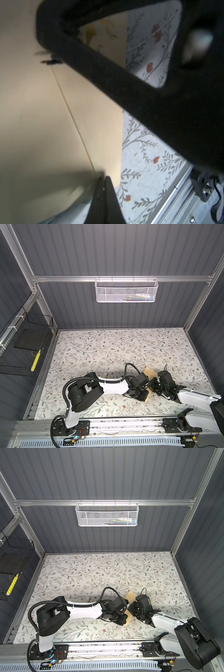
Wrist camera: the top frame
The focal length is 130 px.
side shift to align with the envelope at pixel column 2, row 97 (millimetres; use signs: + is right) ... -45
